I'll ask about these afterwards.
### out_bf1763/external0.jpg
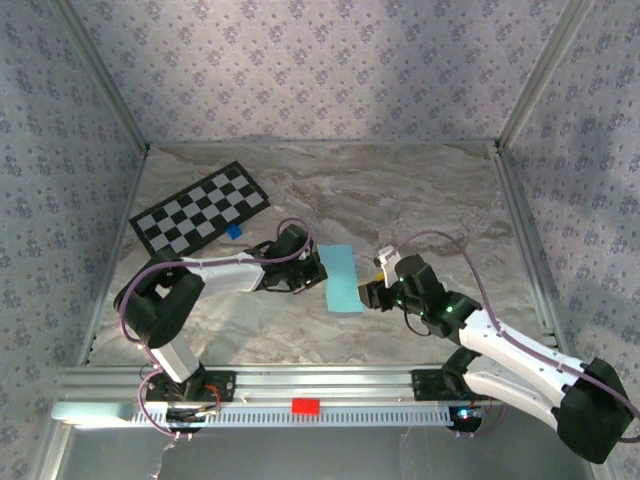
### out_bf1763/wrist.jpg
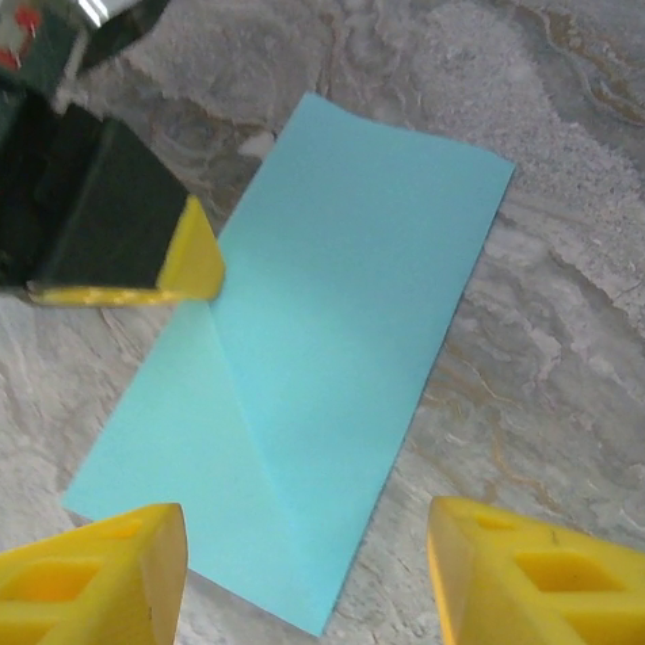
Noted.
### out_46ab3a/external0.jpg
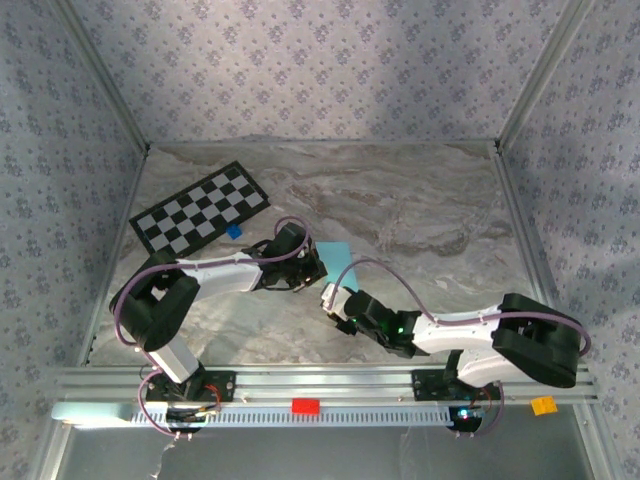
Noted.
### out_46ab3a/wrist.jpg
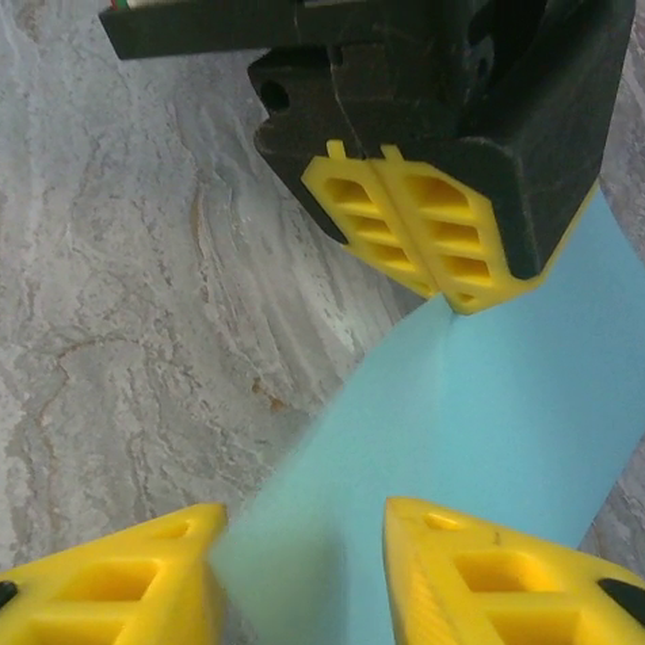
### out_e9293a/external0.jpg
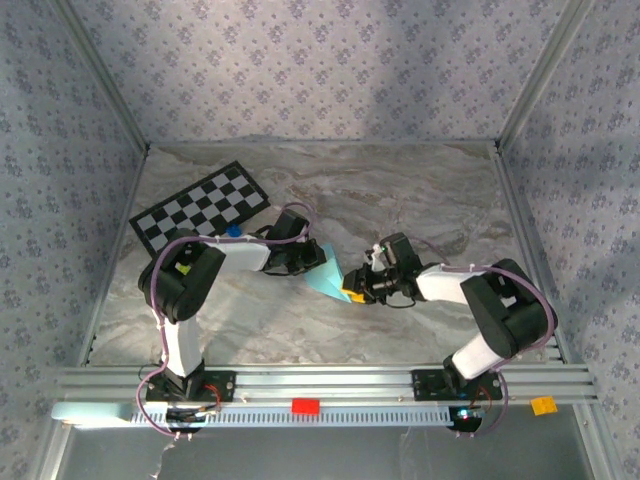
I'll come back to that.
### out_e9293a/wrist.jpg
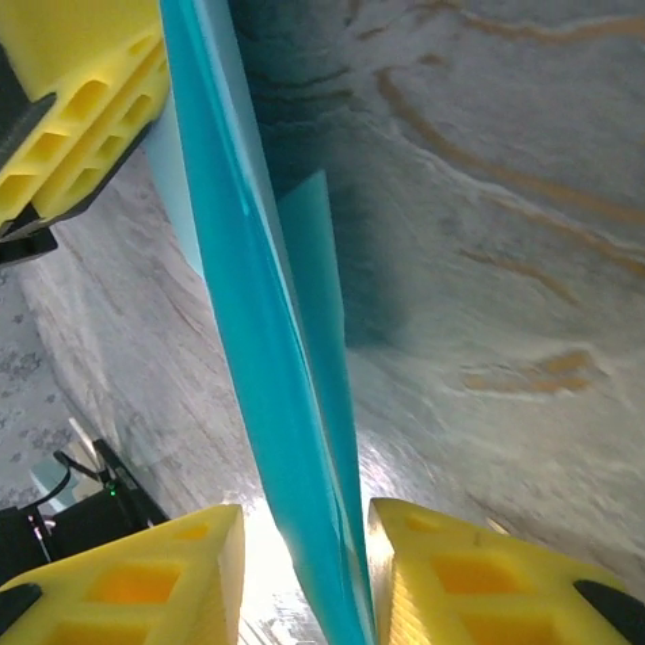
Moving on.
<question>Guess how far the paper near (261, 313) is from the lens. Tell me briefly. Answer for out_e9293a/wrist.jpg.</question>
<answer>Approximately 9.3 cm.</answer>
